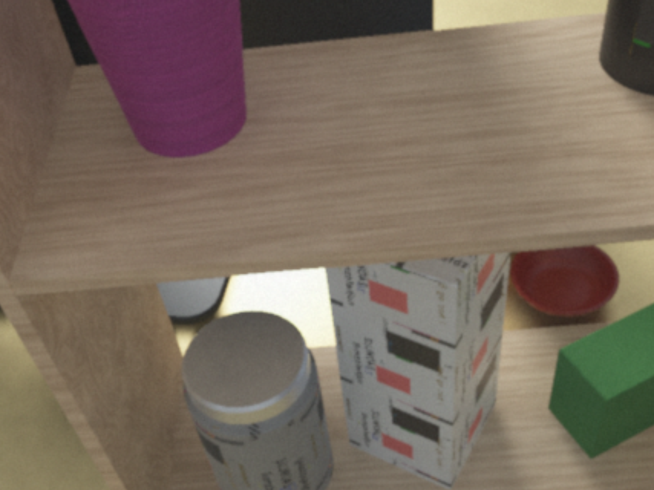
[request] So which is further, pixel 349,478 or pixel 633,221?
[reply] pixel 349,478
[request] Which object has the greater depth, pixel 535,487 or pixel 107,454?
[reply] pixel 535,487
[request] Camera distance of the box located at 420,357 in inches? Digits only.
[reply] 17.0
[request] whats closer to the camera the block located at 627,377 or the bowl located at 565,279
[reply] block
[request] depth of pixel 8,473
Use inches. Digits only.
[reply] 22.2
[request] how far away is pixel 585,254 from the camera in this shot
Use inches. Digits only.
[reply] 25.2
